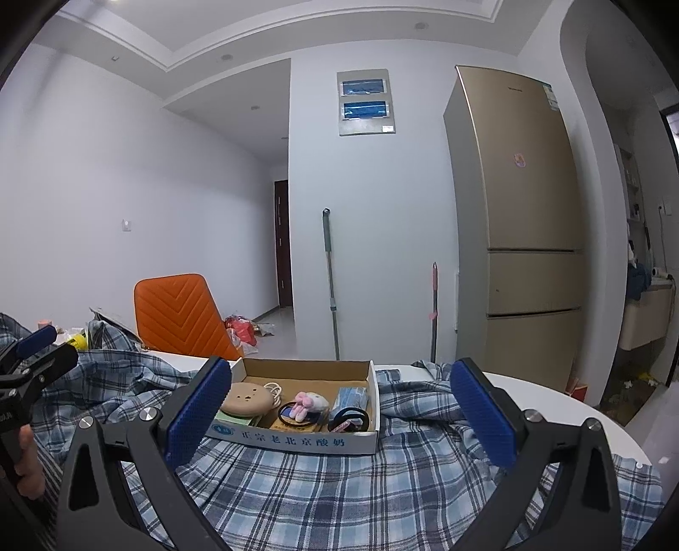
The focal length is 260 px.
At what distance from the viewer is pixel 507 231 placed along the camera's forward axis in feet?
2.664

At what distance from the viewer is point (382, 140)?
4.347ft

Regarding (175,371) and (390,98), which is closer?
(175,371)

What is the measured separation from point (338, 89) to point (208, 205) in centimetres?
189.6

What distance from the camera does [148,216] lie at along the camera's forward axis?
167.6cm

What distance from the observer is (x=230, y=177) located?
291.2 centimetres

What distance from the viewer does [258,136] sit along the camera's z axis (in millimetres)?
2873

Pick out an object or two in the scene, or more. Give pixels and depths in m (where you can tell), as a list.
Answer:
- small pink-and-white plush rabbit [306,403]: 0.308 m
- folded light blue soft packet [352,397]: 0.342 m
- white round counter [565,406]

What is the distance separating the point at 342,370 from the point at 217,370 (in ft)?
1.190

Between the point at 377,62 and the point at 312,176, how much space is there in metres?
0.945

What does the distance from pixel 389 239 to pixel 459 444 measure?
1.236m

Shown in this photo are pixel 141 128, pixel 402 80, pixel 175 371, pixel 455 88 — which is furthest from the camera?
pixel 141 128

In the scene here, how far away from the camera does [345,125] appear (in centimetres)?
134.7

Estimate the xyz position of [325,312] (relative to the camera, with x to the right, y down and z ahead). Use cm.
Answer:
(-7.3, 16.8, 150.4)

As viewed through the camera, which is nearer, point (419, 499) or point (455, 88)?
point (419, 499)

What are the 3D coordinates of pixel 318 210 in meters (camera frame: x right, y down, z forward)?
(-0.113, -0.414, 1.444)

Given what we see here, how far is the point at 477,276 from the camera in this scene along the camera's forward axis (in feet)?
3.286

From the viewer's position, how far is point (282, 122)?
252.4cm
